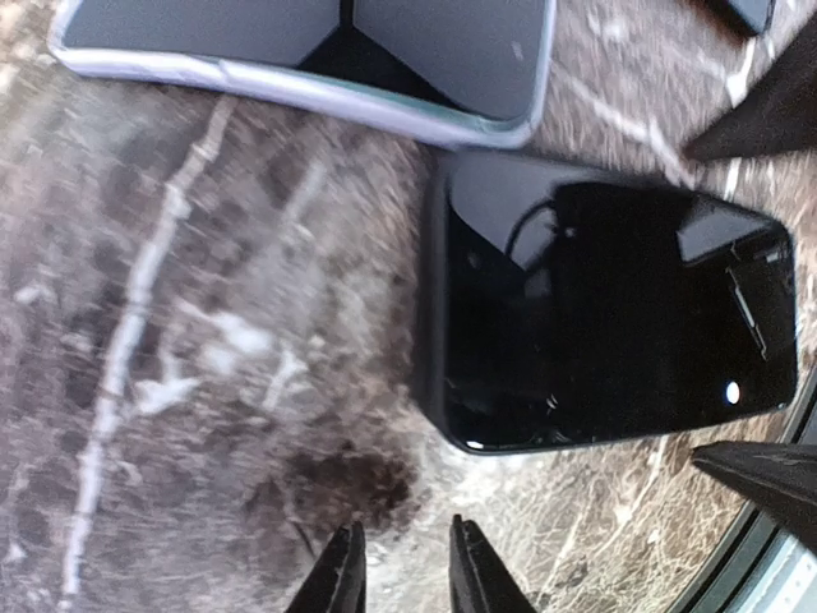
the phone case near (308, 90) ahead of fingertips along the gripper's axis ... 2.0 inches.
tool-frame planar gripper move to the phone case near (308, 90) ... 1.0 inches to the left, 3.8 inches up.
